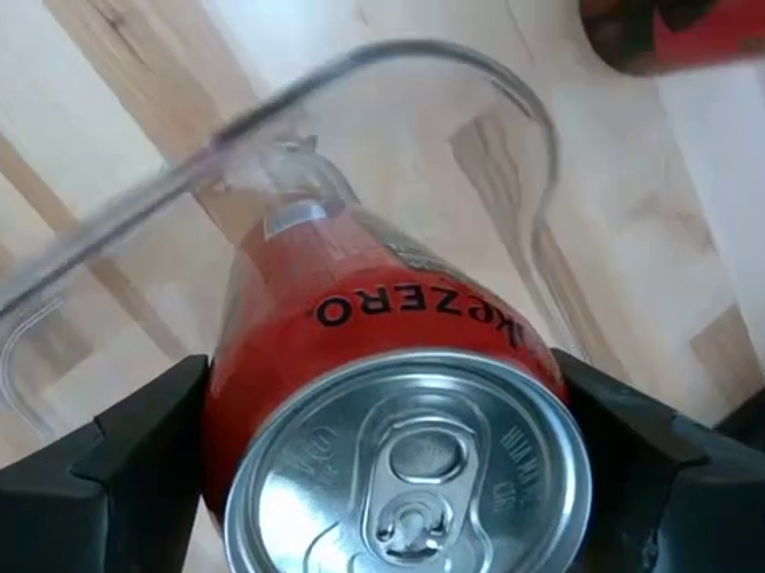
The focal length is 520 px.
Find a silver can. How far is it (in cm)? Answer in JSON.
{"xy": [415, 475], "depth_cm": 7.4}
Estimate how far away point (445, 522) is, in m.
0.076
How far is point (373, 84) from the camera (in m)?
0.183
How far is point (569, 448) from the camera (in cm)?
7.2
